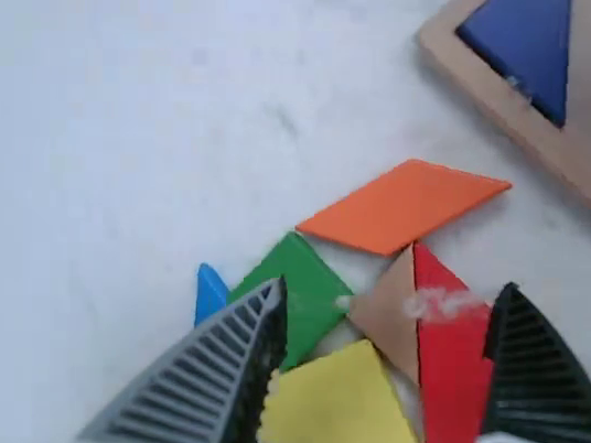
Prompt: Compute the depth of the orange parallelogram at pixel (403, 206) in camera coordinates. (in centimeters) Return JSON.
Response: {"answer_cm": 16.7}

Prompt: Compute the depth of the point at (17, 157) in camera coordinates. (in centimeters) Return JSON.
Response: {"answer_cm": 24.2}

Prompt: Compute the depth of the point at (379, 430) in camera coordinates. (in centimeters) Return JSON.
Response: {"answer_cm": 17.0}

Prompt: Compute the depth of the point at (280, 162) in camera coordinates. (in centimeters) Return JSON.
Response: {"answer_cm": 19.0}

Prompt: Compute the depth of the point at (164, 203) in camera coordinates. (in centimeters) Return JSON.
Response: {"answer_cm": 20.9}

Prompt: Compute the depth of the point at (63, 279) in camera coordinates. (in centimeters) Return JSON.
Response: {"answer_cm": 22.8}

